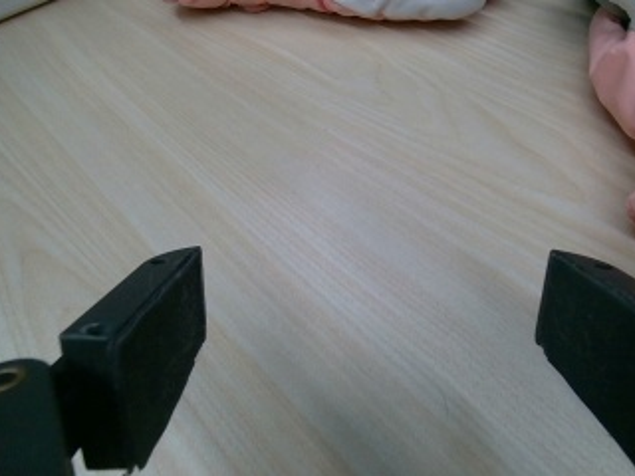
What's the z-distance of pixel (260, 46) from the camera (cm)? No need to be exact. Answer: 24
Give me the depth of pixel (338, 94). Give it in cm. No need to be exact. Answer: 21
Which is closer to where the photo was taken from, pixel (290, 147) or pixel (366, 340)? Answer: pixel (366, 340)
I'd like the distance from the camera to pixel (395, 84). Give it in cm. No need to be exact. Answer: 21
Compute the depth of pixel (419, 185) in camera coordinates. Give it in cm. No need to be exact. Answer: 18
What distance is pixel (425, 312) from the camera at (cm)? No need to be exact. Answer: 14
